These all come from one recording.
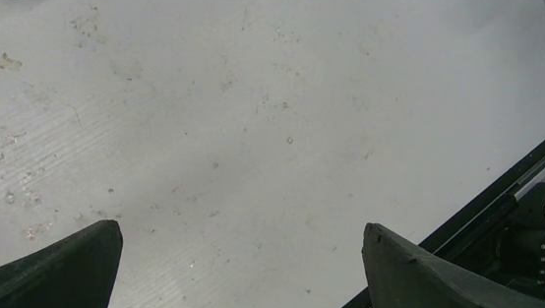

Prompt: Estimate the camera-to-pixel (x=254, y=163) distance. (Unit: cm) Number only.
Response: 41

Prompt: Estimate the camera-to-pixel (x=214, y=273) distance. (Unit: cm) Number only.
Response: 38

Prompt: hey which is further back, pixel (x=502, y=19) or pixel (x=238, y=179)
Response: pixel (x=502, y=19)

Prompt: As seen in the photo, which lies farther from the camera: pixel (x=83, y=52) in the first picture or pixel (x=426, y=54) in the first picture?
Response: pixel (x=426, y=54) in the first picture

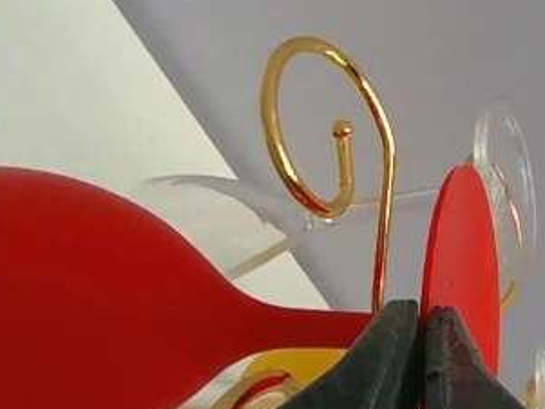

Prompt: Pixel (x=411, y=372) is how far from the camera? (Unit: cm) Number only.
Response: 11

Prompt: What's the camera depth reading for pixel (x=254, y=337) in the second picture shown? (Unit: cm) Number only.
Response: 17

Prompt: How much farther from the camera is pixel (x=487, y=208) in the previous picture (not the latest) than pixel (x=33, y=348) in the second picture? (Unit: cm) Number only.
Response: 33

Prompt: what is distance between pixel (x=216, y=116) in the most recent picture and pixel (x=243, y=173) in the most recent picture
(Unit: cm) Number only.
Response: 7

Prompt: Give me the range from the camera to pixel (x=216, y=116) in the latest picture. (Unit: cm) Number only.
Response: 71

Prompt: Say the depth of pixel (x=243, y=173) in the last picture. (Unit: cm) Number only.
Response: 75

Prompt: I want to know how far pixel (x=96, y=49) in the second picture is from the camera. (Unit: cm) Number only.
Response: 62

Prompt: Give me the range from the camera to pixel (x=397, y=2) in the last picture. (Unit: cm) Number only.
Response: 57

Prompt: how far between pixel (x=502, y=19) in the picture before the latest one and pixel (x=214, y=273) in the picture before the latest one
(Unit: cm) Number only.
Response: 46

